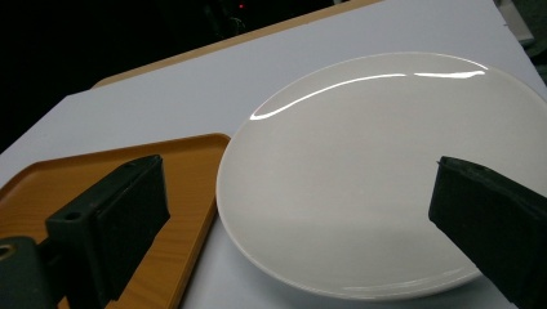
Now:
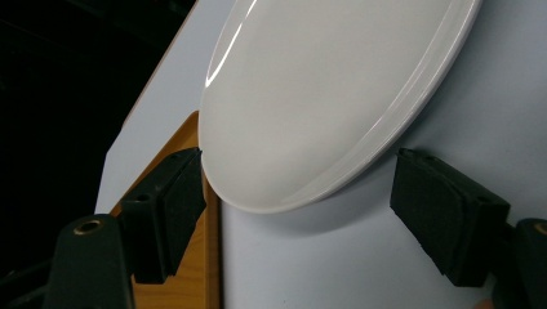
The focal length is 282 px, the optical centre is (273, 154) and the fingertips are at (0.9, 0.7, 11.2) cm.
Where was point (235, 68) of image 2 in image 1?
[286, 121]
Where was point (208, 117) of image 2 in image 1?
[240, 144]
